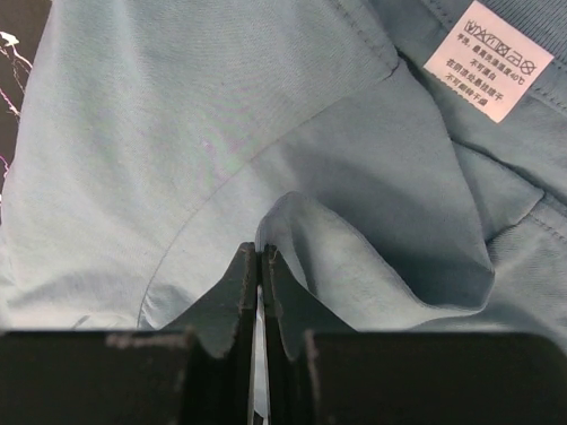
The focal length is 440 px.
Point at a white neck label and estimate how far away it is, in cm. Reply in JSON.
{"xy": [488, 59], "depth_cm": 11.1}
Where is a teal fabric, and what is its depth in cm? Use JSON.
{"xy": [238, 88], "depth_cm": 15.2}
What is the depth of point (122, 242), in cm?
23.7
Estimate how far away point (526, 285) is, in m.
0.153
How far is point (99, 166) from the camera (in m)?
0.193
